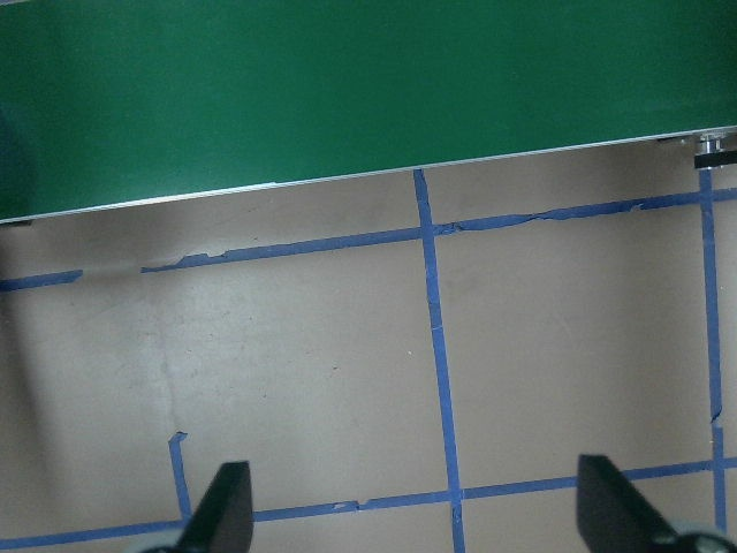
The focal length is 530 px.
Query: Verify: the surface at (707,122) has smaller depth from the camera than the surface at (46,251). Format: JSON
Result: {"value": true}
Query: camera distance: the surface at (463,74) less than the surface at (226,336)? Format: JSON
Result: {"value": true}
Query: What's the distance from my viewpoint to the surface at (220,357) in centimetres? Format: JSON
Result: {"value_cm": 47.2}
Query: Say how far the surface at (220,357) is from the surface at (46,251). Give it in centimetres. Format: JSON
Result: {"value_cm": 17.6}
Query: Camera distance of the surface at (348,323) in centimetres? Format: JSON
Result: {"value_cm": 46.7}
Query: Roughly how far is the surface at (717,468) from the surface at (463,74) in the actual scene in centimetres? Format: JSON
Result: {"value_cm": 41.6}
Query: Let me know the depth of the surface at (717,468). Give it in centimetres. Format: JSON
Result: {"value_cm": 48.0}
